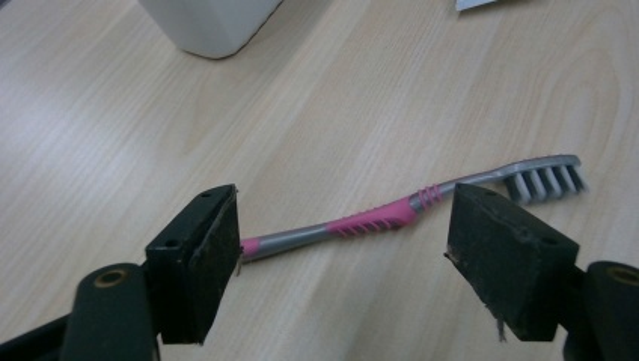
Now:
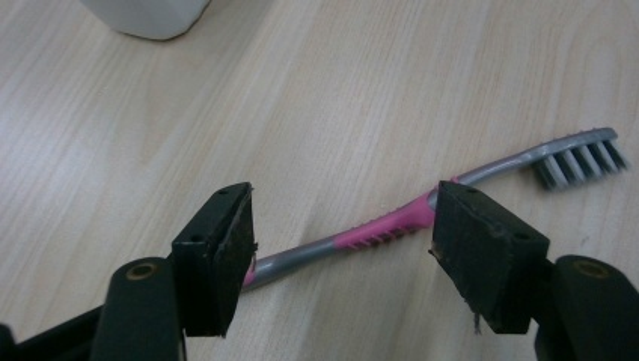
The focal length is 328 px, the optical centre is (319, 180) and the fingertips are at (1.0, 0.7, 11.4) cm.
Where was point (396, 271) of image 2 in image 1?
[376, 259]
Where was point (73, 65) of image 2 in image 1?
[143, 73]
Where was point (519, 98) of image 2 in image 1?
[503, 126]
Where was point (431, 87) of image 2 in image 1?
[429, 112]
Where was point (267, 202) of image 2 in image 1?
[279, 193]
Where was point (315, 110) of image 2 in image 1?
[329, 123]
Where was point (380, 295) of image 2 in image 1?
[361, 277]
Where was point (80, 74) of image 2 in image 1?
[148, 81]
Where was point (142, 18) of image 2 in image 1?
[201, 40]
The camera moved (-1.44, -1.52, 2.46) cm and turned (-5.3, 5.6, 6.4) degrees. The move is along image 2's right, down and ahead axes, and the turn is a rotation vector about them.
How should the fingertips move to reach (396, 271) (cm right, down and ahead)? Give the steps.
Match in image 1: (376, 259)
Lens distortion: small
Without the rotation = (376, 259) rotated by (5.3, -5.6, -6.4) degrees = (349, 222)
Parallax in y = 222 − 271 = -49 px
Pixels from centre = 222 − 180 = 42 px
Depth = (focal length × move down − pixels from centre × move ahead) / parallax = (328 × (-1.52) − 42 × 2.46) / (-49) = (-498.56 − 103.32) / (-49) = -601.88 / (-49) = 12.3 cm
Right of the camera = (x − centre x) × depth / focal length = (396 − 319) × 12.3 / 328 = 2.9 cm
Down from the camera = (y − centre y) × depth / focal length = (271 − 180) × 12.3 / 328 = 3.4 cm
Offset = (right, down, depth) − fingertips = (2.9, 3.4, 12.3) − (1.0, 0.7, 11.4) = (1.9, 2.7, 0.9) cm
Between the fingers? no
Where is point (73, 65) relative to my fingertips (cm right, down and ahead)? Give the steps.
Match in image 1: (143, 73)
Lens distortion: small
Without the rotation = (143, 73) rotated by (5.3, -5.6, -6.4) degrees = (78, 55)
Parallax in y = 55 − 65 = -10 px
Pixels from centre = 55 − 180 = -125 px
Depth = (focal length × move down − pixels from centre × move ahead) / parallax = (328 × (-1.52) − (-125) × 2.46) / (-10) = (-498.56 − (-307.5)) / (-10) = -191.06 / (-10) = 19.1 cm
Right of the camera ≈ -14.5 cm
Down from the camera ≈ -6.8 cm
Offset = (right, down, depth) − fingertips = (-14.5, -6.8, 19.1) − (1.0, 0.7, 11.4) = (-15.5, -7.5, 7.7) cm
Between the fingers? no
